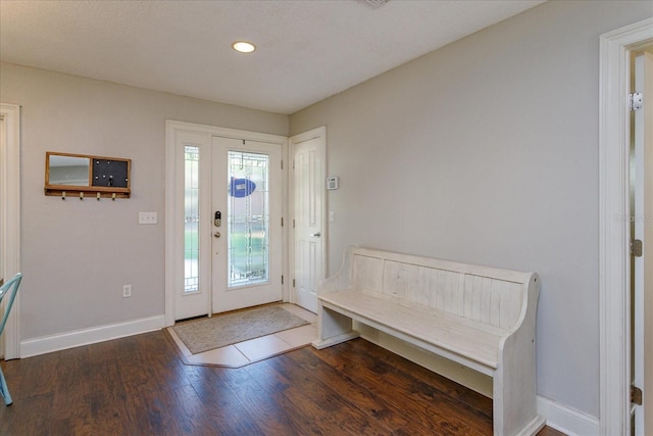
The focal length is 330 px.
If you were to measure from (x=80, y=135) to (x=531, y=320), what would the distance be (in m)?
3.76

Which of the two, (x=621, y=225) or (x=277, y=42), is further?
(x=277, y=42)

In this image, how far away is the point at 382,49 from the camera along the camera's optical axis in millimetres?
2475

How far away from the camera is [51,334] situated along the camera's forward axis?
2855mm

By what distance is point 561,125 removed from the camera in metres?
1.84

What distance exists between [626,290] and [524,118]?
106 centimetres

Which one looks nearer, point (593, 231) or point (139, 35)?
point (593, 231)

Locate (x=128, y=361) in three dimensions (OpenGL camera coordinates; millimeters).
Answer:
(-1604, -1163, -2658)

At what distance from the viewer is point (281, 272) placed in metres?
4.21

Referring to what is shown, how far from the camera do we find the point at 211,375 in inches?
96.3

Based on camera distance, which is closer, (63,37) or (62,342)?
(63,37)

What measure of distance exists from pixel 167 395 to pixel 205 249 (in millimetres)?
1705

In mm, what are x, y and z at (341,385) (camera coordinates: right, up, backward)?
(103, -1170, -2299)

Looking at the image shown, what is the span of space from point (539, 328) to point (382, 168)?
5.46 ft

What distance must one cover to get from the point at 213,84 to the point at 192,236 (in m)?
1.59

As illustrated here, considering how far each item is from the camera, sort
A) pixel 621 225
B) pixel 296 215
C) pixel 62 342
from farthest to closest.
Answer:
pixel 296 215
pixel 62 342
pixel 621 225

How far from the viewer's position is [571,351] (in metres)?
1.81

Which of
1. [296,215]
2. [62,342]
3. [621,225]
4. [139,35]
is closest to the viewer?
[621,225]

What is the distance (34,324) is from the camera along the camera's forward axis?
2787 millimetres

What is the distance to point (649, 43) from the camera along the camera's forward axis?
1.57m

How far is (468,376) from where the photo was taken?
225 centimetres

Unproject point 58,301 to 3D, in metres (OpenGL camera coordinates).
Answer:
(-2.35, -0.73, -2.88)

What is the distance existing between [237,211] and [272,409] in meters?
2.34
